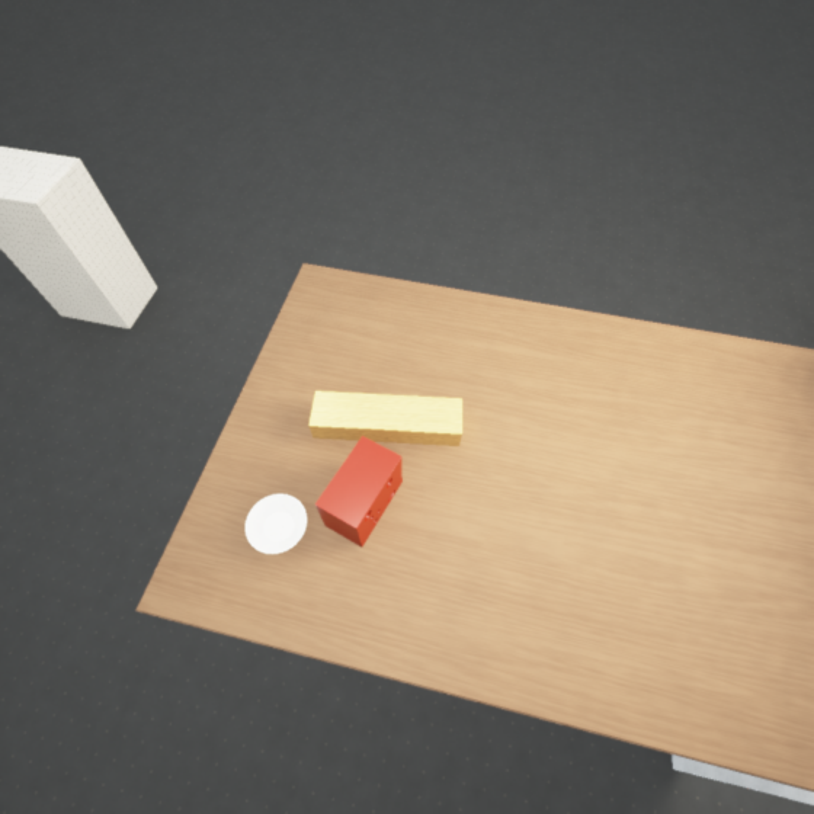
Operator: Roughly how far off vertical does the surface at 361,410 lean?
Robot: Around 90°.
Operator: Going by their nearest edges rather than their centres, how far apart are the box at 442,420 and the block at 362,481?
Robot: Around 37 millimeters.
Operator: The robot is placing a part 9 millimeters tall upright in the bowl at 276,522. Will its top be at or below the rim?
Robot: Yes.
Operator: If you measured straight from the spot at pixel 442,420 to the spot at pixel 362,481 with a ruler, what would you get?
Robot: Around 172 millimeters.
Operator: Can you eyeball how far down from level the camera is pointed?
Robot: Around 59°.
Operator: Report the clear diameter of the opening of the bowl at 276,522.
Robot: Around 81 millimeters.
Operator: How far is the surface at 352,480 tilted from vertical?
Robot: Around 90°.
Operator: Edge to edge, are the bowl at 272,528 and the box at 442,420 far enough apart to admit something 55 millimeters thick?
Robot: Yes.
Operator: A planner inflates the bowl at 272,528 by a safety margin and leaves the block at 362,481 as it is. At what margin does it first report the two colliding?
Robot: Around 23 millimeters.
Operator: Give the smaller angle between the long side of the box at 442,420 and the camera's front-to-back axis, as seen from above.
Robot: Around 86°.
